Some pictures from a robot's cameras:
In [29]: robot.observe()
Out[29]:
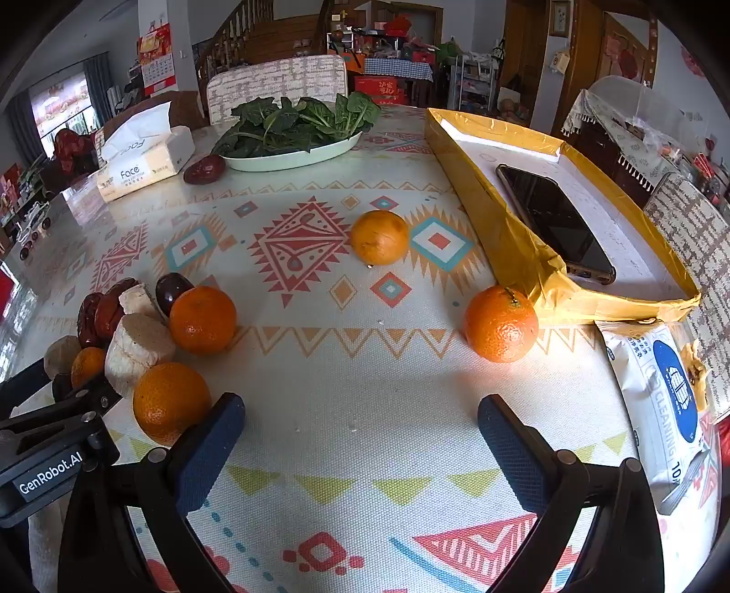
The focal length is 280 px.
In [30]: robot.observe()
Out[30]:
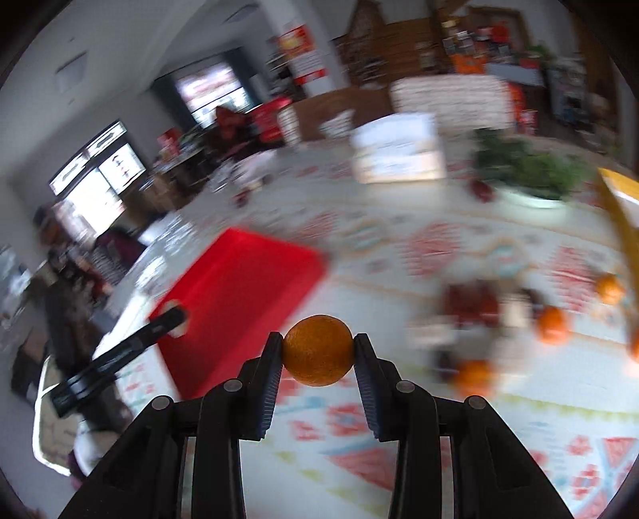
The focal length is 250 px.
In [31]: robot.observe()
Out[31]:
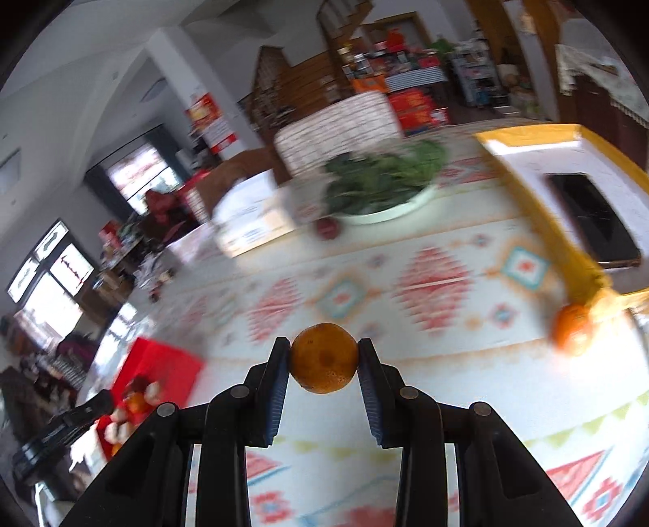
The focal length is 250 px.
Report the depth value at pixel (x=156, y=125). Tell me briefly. Roughly 196.5 inches.
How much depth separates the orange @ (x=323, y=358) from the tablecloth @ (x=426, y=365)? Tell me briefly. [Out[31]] The gap is 2.5 inches.
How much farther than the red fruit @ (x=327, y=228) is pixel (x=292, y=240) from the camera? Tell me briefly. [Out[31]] It's 2.9 inches deeper.
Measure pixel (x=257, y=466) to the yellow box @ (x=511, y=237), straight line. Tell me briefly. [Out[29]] Close to 6.5 inches.
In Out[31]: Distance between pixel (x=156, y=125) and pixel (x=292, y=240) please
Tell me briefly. Estimated: 310.7 inches.
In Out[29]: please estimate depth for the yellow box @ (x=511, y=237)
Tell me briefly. The camera is 5.2 inches from the yellow box @ (x=511, y=237).
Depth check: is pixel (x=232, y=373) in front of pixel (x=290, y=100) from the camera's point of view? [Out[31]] yes
